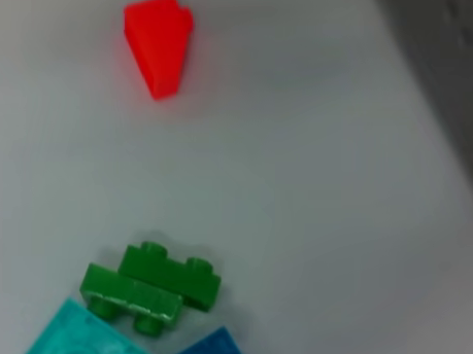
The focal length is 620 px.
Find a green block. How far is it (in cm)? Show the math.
Position in the image: (146, 262)
Endpoints: (126, 249), (217, 292)
Apparent size = sqrt((217 - 126)^2 + (292 - 249)^2) = 101 px
Actual size: about 3.1 cm
Depth = focal length * actual size / apparent size = 620 * 3.1 / 101 = 19.0 cm
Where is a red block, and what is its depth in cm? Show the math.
Position in the image: (158, 25)
Endpoints: (134, 55), (188, 38)
Apparent size = sqrt((188 - 134)^2 + (55 - 38)^2) = 57 px
Actual size: about 2.0 cm
Depth = focal length * actual size / apparent size = 620 * 2.0 / 57 = 21.8 cm
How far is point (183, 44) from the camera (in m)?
0.214
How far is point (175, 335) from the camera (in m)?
0.197
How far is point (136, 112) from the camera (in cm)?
22.5
